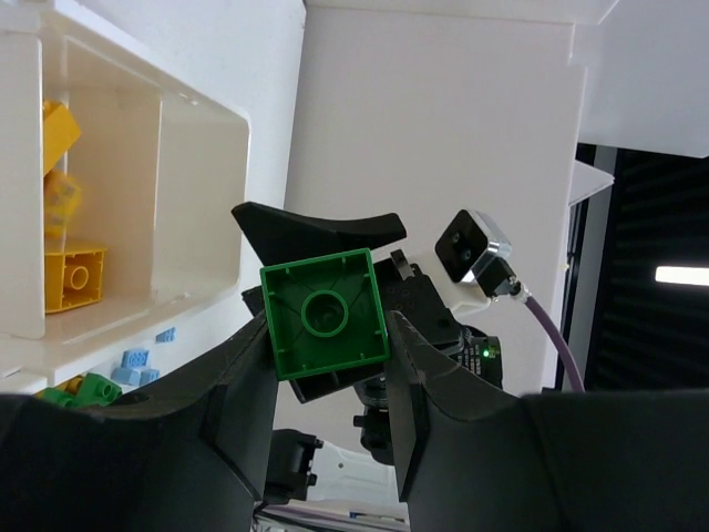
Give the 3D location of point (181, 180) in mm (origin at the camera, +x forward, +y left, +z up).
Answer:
(344, 140, 74)

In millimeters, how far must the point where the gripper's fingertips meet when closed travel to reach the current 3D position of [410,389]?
69

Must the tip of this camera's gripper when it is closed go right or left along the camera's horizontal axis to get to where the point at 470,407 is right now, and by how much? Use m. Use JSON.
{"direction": "right", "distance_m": 0.024}

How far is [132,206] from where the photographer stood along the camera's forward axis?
0.869 feet

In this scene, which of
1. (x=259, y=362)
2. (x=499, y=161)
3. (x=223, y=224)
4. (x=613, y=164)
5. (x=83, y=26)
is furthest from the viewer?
(x=613, y=164)

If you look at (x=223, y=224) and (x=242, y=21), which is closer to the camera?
(x=223, y=224)

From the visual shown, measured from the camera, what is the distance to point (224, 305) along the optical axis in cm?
58.1

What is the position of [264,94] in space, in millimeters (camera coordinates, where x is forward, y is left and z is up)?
(628, 135, 259)

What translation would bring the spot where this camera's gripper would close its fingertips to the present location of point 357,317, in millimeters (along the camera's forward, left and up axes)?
(-20, -6, 3)

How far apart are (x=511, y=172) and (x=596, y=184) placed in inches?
31.00

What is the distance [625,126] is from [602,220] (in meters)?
2.819

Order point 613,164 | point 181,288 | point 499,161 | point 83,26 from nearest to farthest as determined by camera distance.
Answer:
point 83,26, point 181,288, point 499,161, point 613,164

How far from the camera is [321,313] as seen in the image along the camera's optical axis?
0.130 meters

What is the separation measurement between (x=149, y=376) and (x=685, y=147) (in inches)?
67.99

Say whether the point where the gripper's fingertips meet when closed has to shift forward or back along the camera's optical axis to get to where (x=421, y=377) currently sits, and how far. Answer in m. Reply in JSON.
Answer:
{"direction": "back", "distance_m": 0.063}

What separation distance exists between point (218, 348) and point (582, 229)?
4.219 metres

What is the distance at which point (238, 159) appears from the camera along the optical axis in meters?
0.340

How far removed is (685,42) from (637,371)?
3.193 meters

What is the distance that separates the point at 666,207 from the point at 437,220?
3.164 meters

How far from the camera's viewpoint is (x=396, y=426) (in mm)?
109

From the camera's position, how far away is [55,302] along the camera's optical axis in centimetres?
22.4

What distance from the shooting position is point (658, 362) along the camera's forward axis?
10.330ft

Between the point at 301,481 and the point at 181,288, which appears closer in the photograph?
the point at 181,288

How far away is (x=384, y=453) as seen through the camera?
371 millimetres

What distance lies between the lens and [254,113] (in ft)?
1.969

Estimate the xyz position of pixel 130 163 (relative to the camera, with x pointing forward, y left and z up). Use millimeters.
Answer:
(261, 138, 66)

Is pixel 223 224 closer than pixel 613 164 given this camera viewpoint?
Yes
